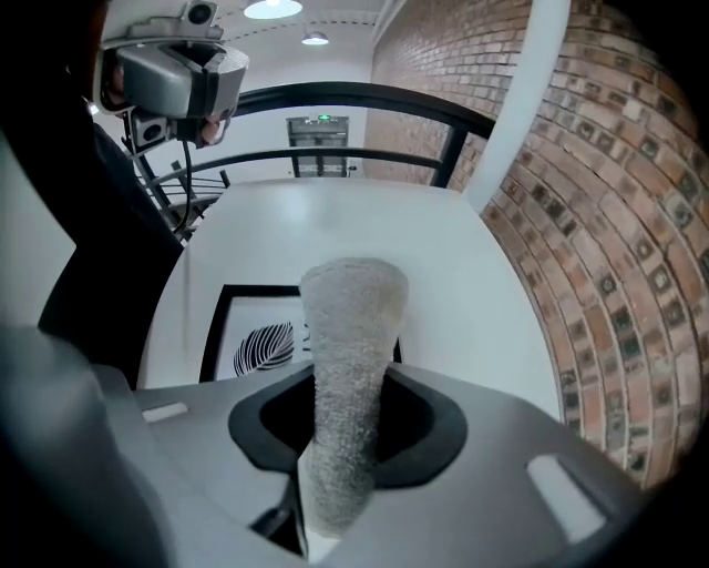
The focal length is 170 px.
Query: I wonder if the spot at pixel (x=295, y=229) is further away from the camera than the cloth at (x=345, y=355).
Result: yes
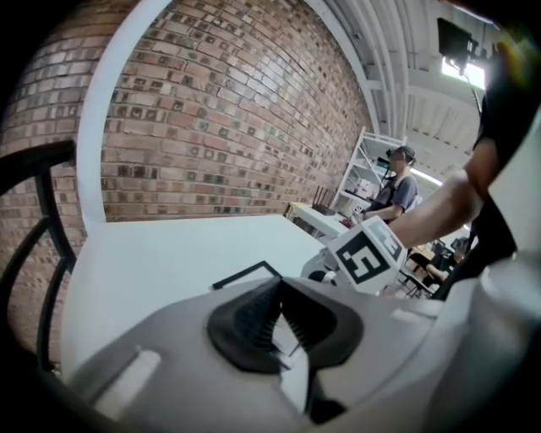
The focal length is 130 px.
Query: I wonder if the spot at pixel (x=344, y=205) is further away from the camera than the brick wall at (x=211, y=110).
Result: yes
